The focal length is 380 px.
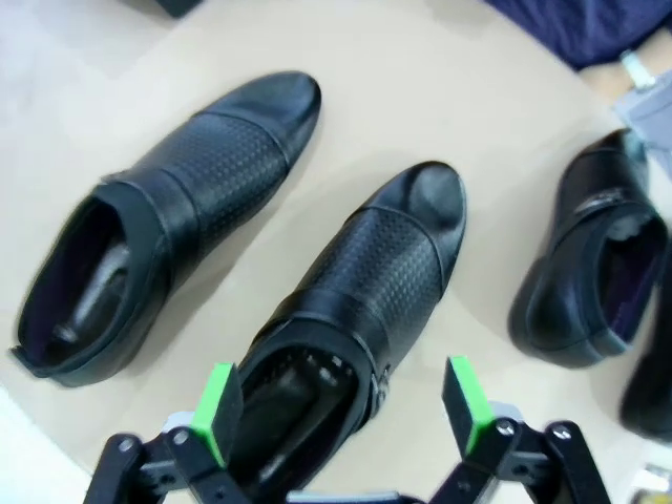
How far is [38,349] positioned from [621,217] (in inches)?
14.92

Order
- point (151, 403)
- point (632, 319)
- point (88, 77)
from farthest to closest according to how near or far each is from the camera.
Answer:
1. point (88, 77)
2. point (151, 403)
3. point (632, 319)

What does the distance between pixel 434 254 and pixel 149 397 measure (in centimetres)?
22.8

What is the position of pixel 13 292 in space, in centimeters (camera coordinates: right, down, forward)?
(-27.4, 2.8, 24.1)

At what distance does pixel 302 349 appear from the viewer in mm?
175

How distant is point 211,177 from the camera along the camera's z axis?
0.214 m

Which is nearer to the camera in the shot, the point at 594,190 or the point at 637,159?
the point at 594,190

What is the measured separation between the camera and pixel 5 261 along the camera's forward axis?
24.3 centimetres

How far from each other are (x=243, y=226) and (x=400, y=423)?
18.7cm

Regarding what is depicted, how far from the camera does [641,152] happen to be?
292 millimetres

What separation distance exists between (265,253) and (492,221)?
18.3 centimetres

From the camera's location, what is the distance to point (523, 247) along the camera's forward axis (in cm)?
29.5

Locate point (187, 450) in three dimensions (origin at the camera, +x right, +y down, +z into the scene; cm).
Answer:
(-3.8, 4.9, 8.4)

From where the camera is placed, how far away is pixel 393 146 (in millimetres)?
293

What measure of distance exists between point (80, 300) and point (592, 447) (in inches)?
17.25

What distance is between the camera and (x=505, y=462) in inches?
3.26

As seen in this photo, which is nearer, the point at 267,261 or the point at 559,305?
the point at 559,305

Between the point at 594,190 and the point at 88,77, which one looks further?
the point at 88,77

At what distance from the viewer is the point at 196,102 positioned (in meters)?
0.279

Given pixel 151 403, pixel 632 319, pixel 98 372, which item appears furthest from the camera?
pixel 151 403

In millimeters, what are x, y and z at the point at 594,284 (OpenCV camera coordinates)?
(169, 16, 210)

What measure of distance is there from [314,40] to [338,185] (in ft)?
0.459

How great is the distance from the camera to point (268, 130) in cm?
24.3
